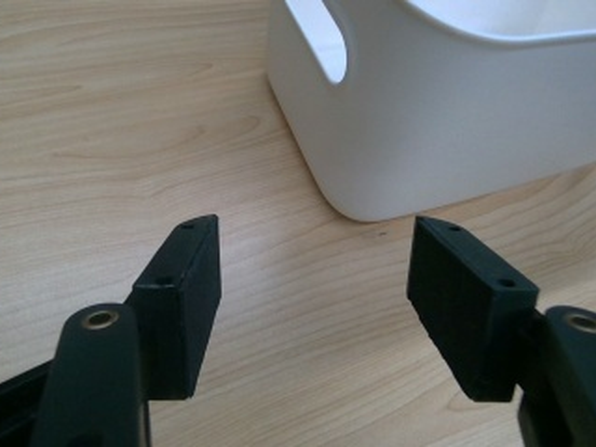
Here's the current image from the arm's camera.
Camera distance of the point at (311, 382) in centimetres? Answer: 21.6 cm.
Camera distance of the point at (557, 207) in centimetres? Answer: 31.1 cm.
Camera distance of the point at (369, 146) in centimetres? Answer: 20.2 cm.
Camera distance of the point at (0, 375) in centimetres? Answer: 18.8 cm.
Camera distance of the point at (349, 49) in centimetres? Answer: 17.9 cm.
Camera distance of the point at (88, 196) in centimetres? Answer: 24.1 cm.
